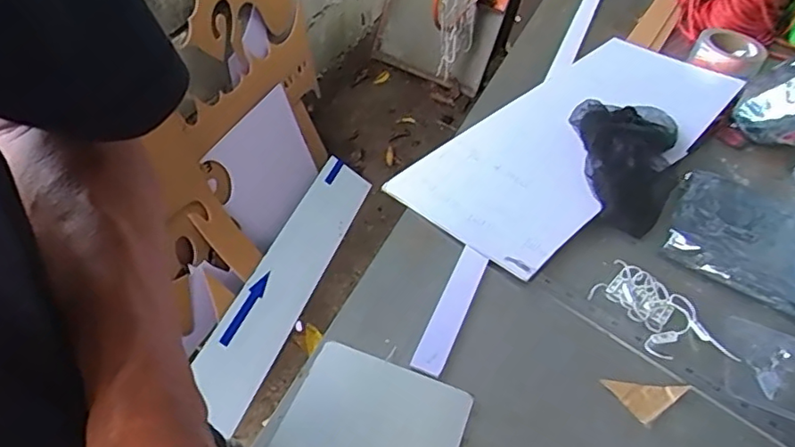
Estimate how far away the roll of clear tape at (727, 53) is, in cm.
94.7
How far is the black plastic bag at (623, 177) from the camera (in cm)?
71.9
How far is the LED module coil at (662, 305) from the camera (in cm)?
57.4
